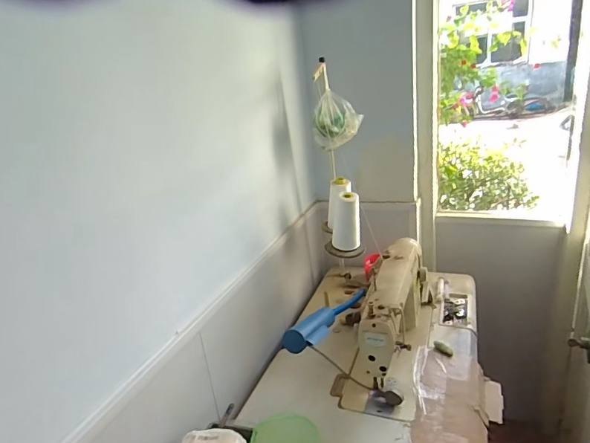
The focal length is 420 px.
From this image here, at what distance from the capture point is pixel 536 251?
1.518 meters

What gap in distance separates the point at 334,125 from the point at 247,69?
0.345 metres

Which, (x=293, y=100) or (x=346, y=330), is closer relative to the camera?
(x=346, y=330)

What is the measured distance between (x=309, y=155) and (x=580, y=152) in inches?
35.05

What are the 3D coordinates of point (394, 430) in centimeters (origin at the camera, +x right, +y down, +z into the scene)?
(21.3, 44.5, 88.9)

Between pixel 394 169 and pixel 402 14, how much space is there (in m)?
0.488

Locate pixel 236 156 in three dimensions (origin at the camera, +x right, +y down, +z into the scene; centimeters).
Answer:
(-14.8, -16.5, 106.2)

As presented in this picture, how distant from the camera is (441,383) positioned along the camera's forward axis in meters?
1.004

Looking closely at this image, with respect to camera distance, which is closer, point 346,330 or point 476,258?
point 346,330

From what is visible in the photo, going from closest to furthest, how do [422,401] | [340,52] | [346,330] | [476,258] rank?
[422,401] → [346,330] → [340,52] → [476,258]

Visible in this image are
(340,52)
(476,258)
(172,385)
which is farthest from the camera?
(476,258)

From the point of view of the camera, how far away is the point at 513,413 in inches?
70.07

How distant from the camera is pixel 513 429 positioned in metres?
1.769

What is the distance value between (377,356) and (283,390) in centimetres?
27.9

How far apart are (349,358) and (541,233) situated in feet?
2.862

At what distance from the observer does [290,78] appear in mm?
1329

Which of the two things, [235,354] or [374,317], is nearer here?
[374,317]

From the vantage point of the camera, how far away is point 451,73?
2086mm

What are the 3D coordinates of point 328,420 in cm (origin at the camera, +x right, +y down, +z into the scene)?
(7.1, 42.8, 89.9)

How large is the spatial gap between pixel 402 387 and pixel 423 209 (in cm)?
72.0

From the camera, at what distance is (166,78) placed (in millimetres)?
831

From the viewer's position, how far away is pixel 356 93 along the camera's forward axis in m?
1.417

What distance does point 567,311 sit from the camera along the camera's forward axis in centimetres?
151.1
